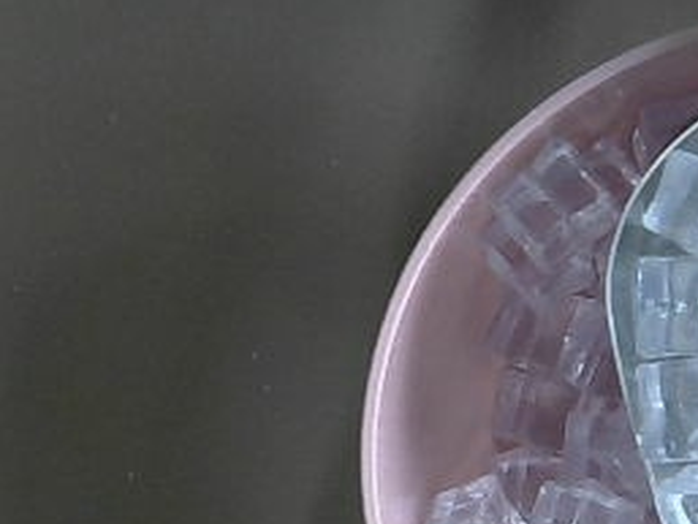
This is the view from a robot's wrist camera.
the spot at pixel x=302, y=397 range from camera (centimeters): 38.2
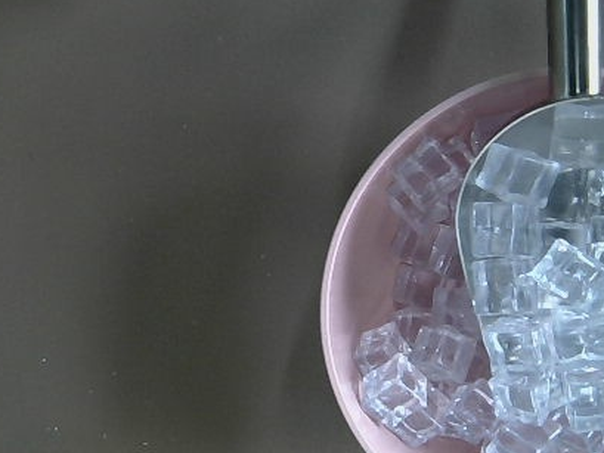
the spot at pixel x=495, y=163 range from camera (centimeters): 28.5
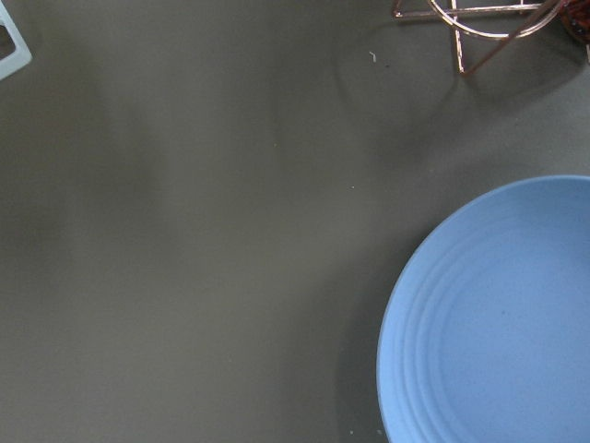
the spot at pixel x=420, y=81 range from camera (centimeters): 28.3
